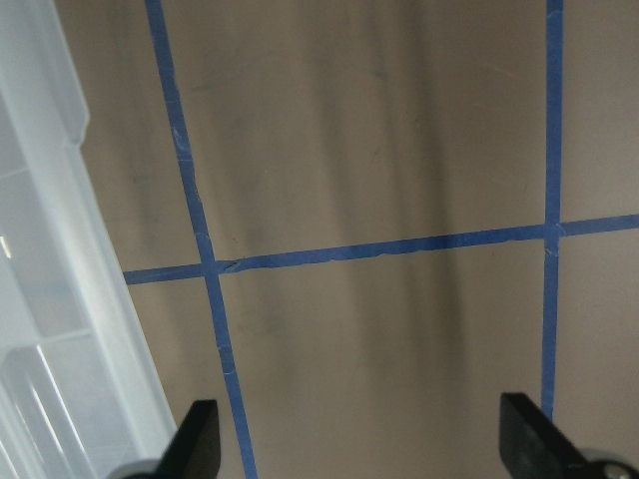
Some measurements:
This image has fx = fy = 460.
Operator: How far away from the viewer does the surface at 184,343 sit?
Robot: 34.3 cm
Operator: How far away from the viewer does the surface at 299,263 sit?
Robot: 32.4 cm
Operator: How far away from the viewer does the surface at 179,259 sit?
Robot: 32.4 cm
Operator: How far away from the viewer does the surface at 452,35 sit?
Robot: 27.9 cm
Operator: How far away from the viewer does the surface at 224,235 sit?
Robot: 31.8 cm
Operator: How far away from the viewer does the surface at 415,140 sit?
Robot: 29.8 cm
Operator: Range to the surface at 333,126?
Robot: 29.6 cm
